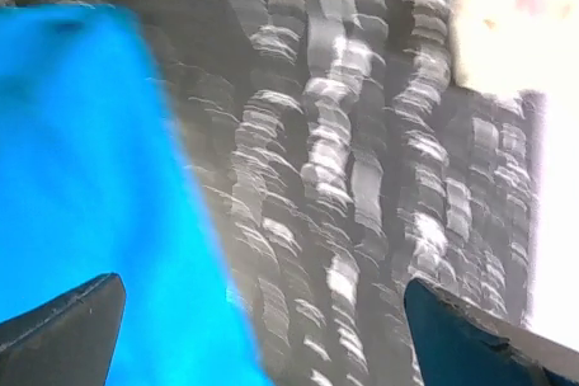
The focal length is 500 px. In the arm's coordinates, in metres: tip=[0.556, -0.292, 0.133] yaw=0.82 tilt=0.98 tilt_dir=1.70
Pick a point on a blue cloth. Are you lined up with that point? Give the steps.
Blue cloth: pixel (23, 175)
Going straight down, the gripper lands at: (102, 232)
Offset right in the picture ≈ -0.032 m
Offset up in the picture ≈ 0.027 m
Picture right, in the arm's axes = (cos(yaw), sin(yaw)) = (cos(0.82), sin(0.82)) = (0.682, 0.731)
Picture up, in the arm's axes = (-sin(yaw), cos(yaw)) = (-0.731, 0.682)
Move = offset right · picture right + offset up · picture up = -0.032 · (0.682, 0.731) + 0.027 · (-0.731, 0.682) = (-0.042, -0.005) m
Goal = tip + move = (0.556, -0.292) + (-0.042, -0.005) = (0.514, -0.297) m
Distance to move = √((-0.042)² + (-0.005)²) = 0.042 m
Lined up (within 0.02 m)? 0.042 ≥ 0.02, so no
